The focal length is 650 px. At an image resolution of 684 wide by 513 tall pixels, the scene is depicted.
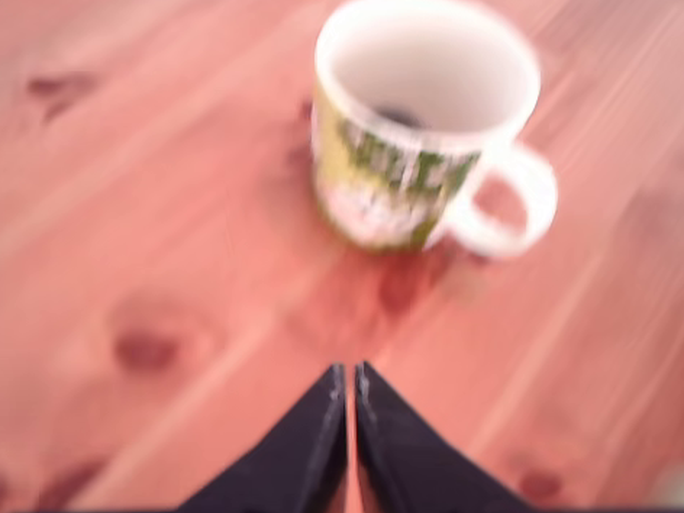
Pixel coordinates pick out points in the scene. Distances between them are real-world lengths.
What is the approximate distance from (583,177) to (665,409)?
117 millimetres

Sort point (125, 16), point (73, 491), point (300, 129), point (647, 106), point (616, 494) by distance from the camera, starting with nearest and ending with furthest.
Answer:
point (73, 491) < point (616, 494) < point (300, 129) < point (125, 16) < point (647, 106)

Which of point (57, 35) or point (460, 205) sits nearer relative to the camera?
point (460, 205)

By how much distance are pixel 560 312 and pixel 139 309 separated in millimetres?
175

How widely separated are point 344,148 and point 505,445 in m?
0.13

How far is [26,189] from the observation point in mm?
275

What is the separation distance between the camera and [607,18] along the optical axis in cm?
40.1

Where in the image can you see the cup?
[423, 134]

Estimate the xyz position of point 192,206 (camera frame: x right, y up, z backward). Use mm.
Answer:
(-66, 22, -284)

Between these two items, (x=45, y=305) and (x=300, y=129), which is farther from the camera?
(x=300, y=129)

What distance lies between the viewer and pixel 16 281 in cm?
25.3

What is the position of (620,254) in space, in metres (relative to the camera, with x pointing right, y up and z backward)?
(0.128, 0.001, -0.306)

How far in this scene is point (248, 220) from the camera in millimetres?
284

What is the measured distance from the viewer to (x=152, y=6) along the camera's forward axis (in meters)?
0.35

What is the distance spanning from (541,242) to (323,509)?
235 mm

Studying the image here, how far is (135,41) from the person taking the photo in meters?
0.33

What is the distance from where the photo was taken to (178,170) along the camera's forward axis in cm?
29.3

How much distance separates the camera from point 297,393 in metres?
0.25
